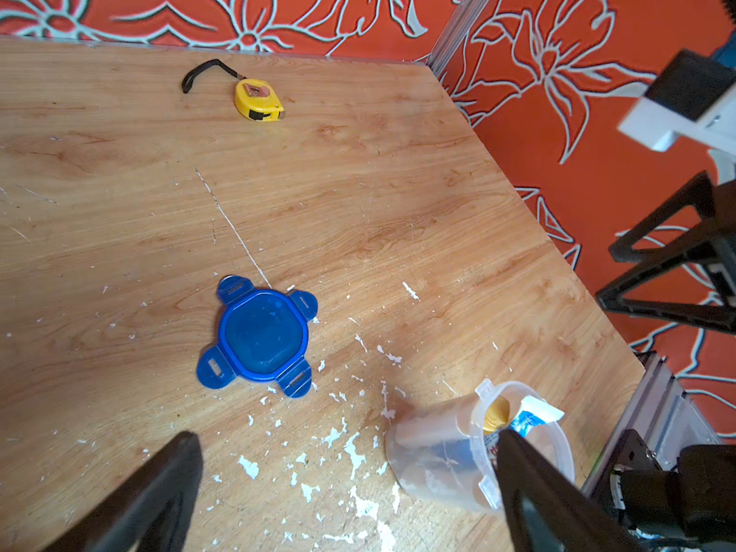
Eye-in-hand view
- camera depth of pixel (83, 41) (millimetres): 355
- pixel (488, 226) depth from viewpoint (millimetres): 562
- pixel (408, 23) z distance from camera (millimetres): 641
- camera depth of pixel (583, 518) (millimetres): 67
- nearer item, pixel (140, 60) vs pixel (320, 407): pixel (320, 407)
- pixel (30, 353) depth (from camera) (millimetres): 224
